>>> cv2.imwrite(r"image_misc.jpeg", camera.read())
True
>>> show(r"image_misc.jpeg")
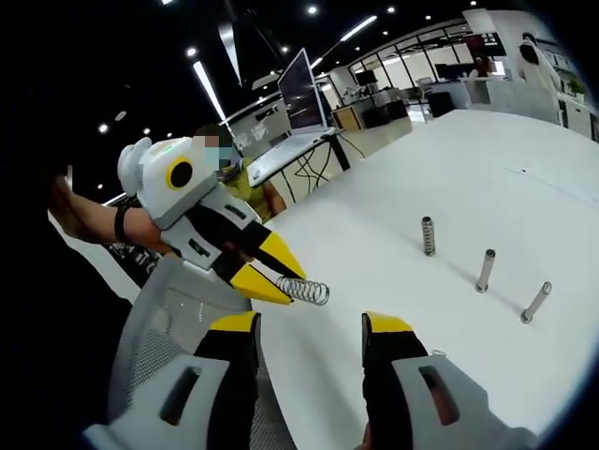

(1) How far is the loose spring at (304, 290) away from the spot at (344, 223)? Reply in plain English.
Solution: It's about 0.264 m.
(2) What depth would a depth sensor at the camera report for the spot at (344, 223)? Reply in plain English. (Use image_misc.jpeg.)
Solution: The spot at (344, 223) sits about 0.386 m away.
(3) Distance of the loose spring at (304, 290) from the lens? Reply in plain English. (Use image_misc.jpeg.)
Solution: I'd say 0.139 m.
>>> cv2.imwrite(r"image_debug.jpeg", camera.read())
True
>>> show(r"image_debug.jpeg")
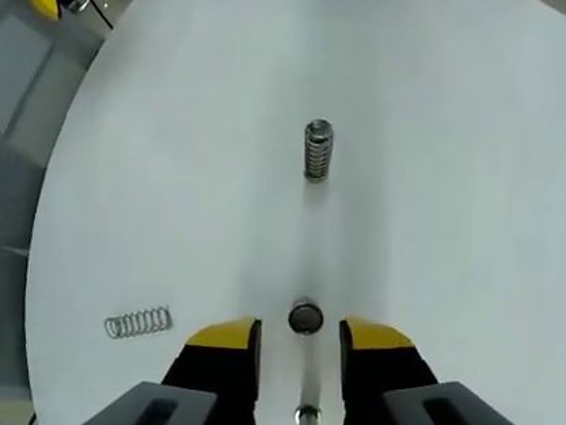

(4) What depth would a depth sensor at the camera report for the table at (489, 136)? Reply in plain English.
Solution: It's roughly 0.196 m from the lens.
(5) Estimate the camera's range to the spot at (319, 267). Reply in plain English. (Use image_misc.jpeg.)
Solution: It's roughly 0.322 m from the lens.
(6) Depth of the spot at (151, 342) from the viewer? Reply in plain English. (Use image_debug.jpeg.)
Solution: It's roughly 0.171 m from the lens.
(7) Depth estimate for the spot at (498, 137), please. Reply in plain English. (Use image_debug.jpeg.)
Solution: Somewhere near 0.196 m.
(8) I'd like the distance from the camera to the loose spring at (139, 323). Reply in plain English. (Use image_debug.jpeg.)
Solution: I'd estimate 0.175 m.
